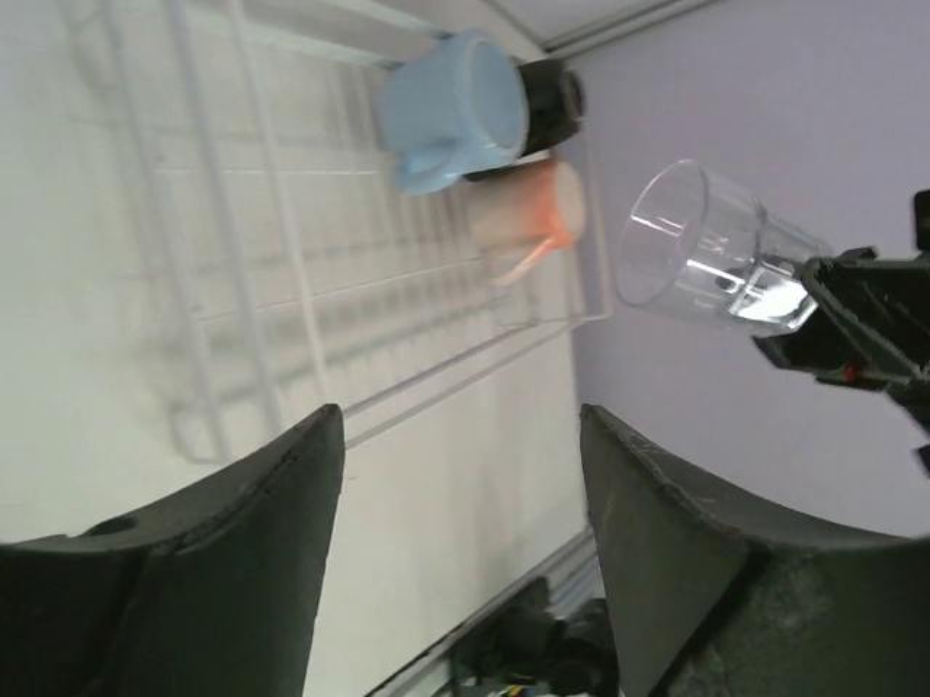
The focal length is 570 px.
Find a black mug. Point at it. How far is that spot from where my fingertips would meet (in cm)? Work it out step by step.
Where the fingertips would meet: pixel (460, 420), depth ≈ 14.9 cm
Black mug: pixel (554, 87), depth ≈ 47.9 cm
Forward = object depth - fingertip depth = 47.9 - 14.9 = 33.0 cm
Right of the fingertips ≈ 7.5 cm
Down from the fingertips ≈ -24.2 cm
Distance = √(forward² + right² + down²) = √(33.0² + 7.5² + (-24.2)²) = 41.6 cm
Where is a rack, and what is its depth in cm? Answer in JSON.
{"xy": [298, 286], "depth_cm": 42.5}
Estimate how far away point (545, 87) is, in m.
0.481
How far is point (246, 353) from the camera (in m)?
0.385
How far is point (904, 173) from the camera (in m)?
0.654
